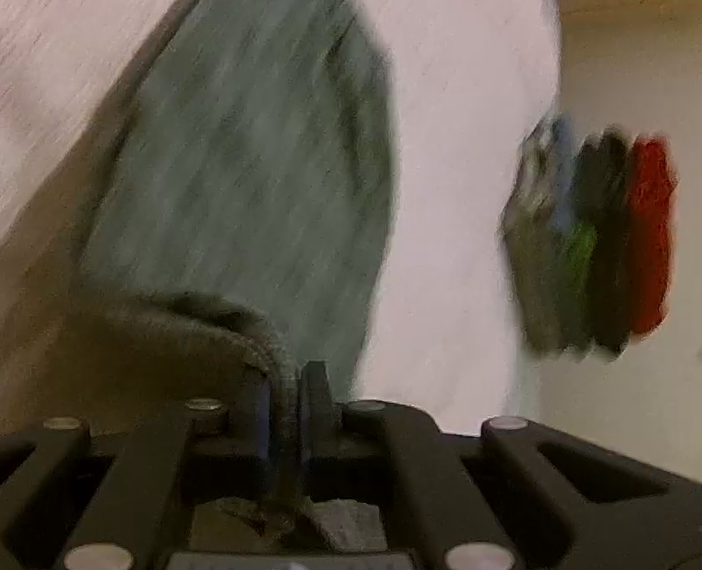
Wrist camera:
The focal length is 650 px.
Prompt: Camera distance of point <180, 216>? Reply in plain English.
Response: Estimated at 25.6 cm.

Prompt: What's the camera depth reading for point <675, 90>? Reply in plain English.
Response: I'd say 207.0 cm.

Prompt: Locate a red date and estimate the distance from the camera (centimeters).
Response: The camera can't see the red date from here.

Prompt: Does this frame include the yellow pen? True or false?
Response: False.

